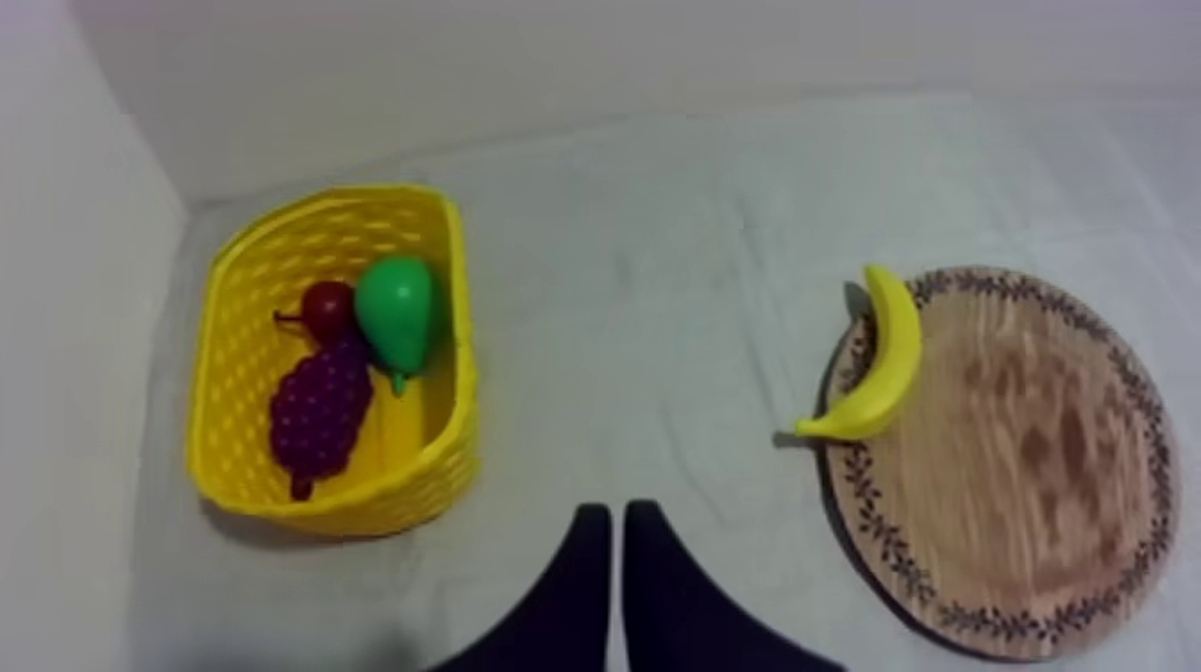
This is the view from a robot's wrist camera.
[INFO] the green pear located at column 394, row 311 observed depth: 47.5 cm
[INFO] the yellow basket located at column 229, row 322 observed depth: 44.5 cm
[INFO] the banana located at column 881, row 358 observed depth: 46.8 cm
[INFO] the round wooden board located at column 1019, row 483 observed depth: 44.0 cm
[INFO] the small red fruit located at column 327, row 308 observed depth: 49.3 cm
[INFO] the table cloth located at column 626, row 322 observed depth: 53.5 cm
